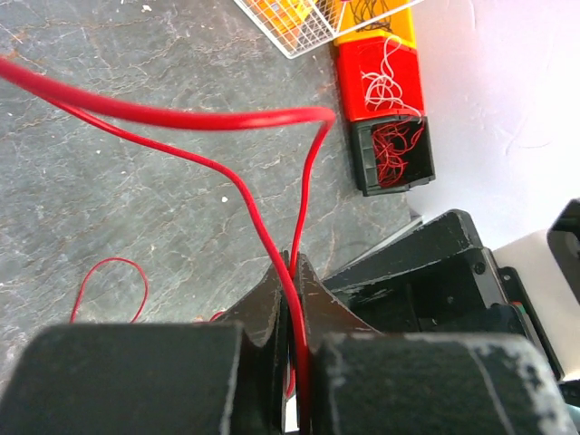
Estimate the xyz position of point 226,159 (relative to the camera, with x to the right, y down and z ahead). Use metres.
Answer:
(-0.078, -0.066, 0.401)

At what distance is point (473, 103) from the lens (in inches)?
26.40

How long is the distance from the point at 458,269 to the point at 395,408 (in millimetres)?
159

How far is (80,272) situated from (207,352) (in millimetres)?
304

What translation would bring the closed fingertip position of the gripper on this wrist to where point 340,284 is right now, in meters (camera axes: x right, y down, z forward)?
(0.025, 0.013, 0.027)

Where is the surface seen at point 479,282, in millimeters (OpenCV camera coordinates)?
(85, 30, 164)

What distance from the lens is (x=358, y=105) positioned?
0.560 meters

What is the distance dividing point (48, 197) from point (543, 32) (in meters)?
0.733

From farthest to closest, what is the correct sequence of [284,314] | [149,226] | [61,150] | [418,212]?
1. [418,212]
2. [149,226]
3. [61,150]
4. [284,314]

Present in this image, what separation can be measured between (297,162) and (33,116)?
0.303 metres

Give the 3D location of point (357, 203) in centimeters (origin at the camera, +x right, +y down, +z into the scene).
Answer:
(10.5, -2.5, 60.1)

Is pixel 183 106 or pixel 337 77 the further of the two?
pixel 337 77

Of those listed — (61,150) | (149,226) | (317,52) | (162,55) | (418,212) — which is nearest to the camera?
(61,150)

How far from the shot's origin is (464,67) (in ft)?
2.182

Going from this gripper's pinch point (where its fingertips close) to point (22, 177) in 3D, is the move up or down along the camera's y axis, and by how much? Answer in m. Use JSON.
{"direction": "up", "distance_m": 0.050}

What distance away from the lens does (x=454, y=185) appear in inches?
28.87

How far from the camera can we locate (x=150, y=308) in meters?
0.326

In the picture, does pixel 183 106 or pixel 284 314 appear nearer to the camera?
pixel 284 314

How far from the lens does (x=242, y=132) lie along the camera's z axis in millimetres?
424

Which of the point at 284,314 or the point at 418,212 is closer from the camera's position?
the point at 284,314

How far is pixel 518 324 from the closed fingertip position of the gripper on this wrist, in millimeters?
98

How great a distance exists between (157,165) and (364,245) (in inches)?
15.02

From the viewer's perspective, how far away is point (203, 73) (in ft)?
1.270

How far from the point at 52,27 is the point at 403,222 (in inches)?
24.93

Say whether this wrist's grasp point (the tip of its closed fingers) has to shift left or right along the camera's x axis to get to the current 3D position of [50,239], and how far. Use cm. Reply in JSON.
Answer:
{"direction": "left", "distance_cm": 18.7}

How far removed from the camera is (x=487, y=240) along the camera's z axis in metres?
0.721

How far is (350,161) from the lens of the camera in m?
0.594
